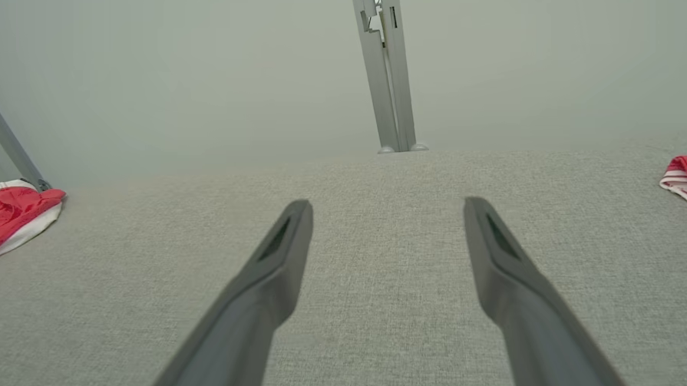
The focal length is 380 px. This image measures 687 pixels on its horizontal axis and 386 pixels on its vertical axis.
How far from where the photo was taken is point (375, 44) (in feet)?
2.221

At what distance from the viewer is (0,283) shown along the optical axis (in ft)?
1.303

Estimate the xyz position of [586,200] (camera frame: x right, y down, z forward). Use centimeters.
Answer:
(20.2, 0.7, 29.9)

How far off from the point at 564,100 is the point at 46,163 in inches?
50.12

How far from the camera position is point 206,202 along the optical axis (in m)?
0.442

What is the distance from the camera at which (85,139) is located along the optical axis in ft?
3.215

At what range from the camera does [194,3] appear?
71.9 cm

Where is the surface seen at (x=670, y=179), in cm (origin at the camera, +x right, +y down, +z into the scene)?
(27.6, -1.1, 29.4)

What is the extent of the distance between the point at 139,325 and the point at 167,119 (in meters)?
0.690

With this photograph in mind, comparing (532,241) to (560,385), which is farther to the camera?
(532,241)

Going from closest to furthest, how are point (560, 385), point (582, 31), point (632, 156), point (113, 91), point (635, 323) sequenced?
point (560, 385)
point (635, 323)
point (632, 156)
point (582, 31)
point (113, 91)

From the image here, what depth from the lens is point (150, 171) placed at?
983 mm

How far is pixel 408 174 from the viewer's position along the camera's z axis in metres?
0.399

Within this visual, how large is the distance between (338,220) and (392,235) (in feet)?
0.195

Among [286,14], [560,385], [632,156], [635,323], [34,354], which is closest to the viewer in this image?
[560,385]

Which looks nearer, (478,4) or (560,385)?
(560,385)

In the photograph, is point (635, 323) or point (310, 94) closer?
point (635, 323)

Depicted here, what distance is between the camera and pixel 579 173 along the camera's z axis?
0.336m

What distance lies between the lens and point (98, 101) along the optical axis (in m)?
0.904

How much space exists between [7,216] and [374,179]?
46.3cm

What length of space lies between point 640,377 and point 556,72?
0.572 meters

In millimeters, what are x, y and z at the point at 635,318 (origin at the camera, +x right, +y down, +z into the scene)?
(169, 73, 206)

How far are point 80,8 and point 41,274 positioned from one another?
0.650 meters
